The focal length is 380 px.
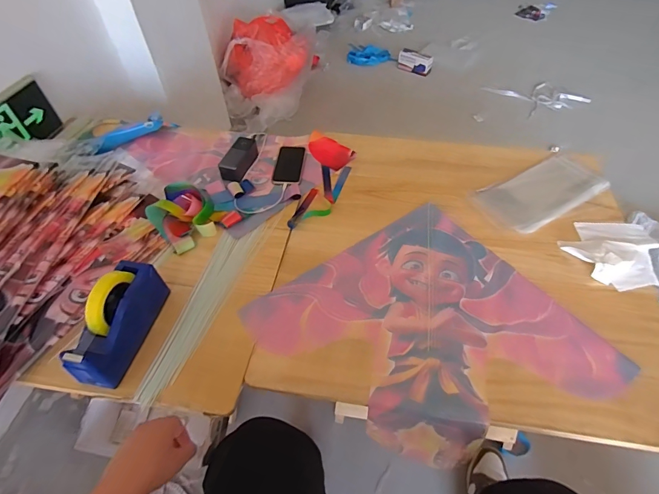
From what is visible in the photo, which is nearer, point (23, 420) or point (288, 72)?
point (23, 420)

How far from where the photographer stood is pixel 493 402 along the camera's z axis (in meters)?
0.630

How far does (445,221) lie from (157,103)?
43.23 inches

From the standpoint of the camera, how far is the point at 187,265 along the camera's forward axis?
81.2 centimetres

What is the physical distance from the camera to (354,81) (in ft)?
7.145

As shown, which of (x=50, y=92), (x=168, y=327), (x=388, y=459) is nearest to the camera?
(x=168, y=327)

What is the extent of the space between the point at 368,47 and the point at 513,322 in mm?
2309

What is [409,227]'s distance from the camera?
873 mm

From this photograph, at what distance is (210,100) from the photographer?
1713mm

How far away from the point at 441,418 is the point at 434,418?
0.039 ft

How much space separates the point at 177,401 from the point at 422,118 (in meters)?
1.848

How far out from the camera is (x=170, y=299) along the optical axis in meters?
0.765

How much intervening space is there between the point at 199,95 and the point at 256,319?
1.239m

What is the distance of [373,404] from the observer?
24.86 inches

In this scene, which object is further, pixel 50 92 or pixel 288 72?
pixel 288 72

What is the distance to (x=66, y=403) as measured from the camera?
1.124 metres

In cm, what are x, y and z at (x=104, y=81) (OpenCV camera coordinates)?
(-73.8, -54.3, 126.4)

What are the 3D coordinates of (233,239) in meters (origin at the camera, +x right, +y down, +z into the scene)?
(-0.214, -0.016, 0.857)

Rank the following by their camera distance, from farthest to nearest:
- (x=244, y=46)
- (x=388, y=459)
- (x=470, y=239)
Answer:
(x=244, y=46), (x=388, y=459), (x=470, y=239)

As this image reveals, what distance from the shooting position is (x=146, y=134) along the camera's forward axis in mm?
1075

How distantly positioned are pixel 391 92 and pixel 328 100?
1.265ft

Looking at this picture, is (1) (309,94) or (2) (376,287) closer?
(2) (376,287)

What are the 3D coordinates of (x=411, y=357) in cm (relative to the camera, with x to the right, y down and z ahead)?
(14.9, 19.9, 68.0)
